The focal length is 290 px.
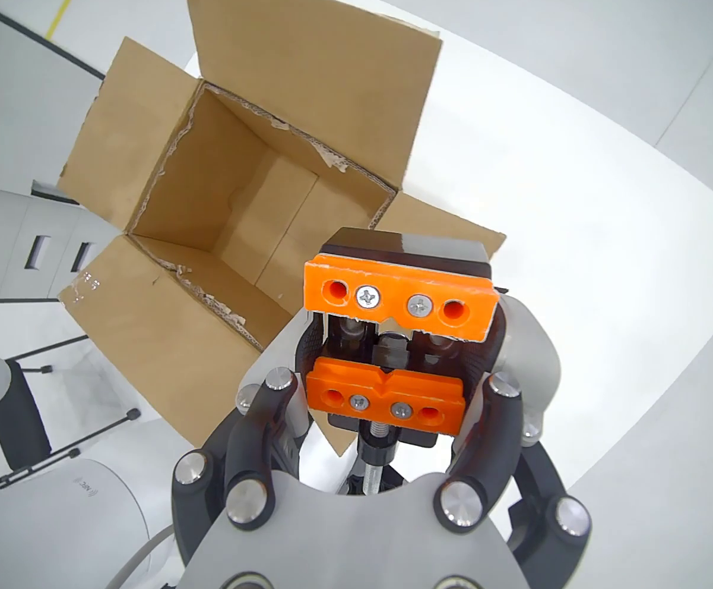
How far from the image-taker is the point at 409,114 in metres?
0.232

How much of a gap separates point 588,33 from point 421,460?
4.679 ft

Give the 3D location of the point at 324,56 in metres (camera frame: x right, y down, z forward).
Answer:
(-0.029, -0.207, 0.244)

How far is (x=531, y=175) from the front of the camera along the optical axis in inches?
15.76

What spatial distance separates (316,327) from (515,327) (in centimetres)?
6.9

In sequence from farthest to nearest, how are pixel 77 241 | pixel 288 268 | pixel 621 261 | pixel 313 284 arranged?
pixel 77 241, pixel 288 268, pixel 621 261, pixel 313 284

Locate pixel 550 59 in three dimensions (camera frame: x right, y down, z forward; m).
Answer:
(0.673, -0.809, 0.925)

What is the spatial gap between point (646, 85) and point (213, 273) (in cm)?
140.8

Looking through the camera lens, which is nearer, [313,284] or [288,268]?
[313,284]

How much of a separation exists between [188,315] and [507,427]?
367 mm

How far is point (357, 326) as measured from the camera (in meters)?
0.110

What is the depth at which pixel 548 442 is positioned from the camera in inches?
15.62

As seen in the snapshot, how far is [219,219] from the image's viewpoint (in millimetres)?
514

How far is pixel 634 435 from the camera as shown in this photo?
0.900 m

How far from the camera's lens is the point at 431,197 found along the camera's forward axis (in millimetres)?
439

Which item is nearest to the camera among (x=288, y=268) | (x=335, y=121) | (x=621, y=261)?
(x=335, y=121)

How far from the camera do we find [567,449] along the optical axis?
15.35 inches

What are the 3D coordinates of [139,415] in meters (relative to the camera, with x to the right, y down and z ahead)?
(-1.050, 0.596, 1.389)

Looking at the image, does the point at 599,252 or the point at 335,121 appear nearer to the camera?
the point at 335,121

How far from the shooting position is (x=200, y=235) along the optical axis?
19.76 inches

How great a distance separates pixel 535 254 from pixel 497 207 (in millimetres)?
86

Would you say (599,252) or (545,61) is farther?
(545,61)

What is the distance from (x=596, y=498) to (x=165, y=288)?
54.69 inches
